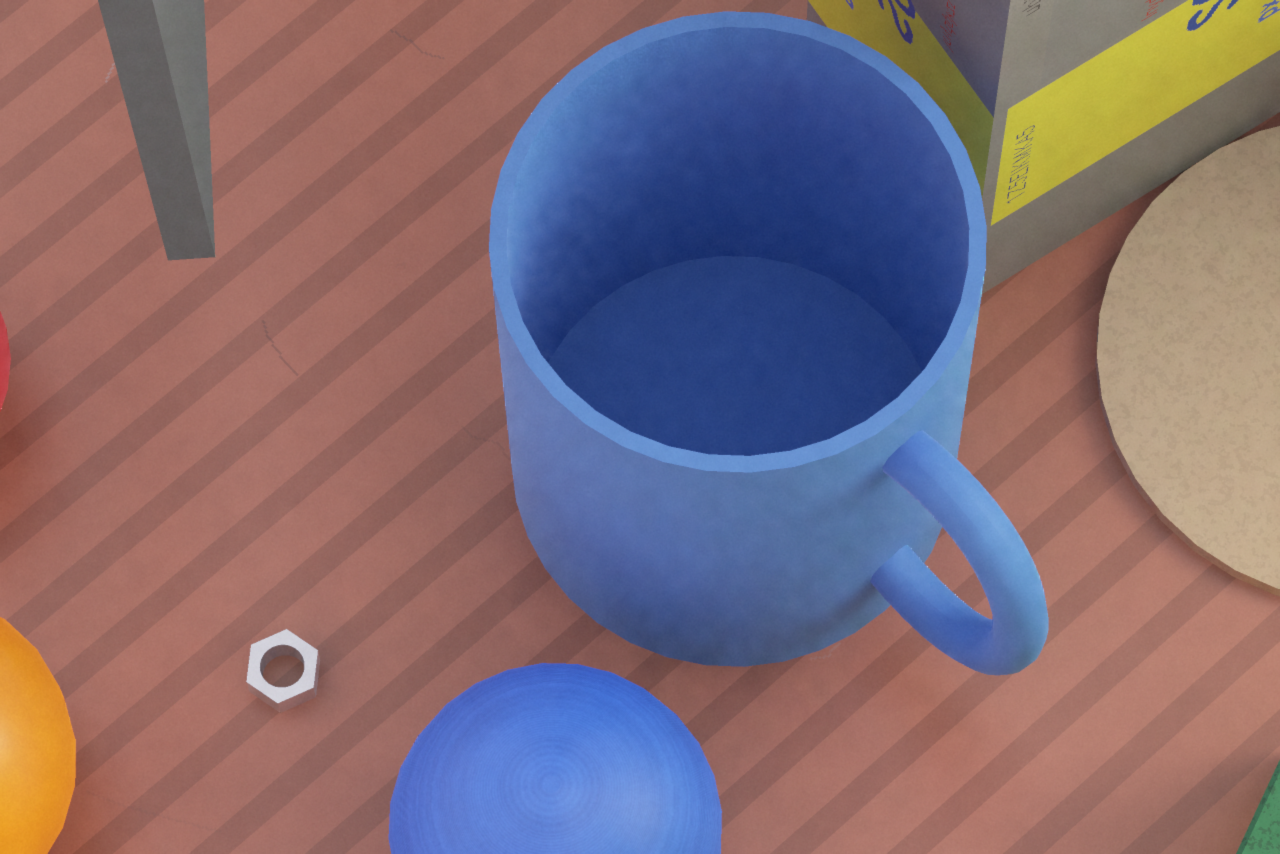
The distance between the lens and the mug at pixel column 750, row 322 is 0.960 m.
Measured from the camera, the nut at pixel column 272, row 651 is 0.938 m away.
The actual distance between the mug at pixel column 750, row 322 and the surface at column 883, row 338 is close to 0.026 m.
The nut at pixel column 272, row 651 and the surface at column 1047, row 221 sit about 0.171 m from each other.
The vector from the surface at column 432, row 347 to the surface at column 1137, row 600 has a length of 0.146 m.
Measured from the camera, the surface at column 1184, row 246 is 0.965 m away.
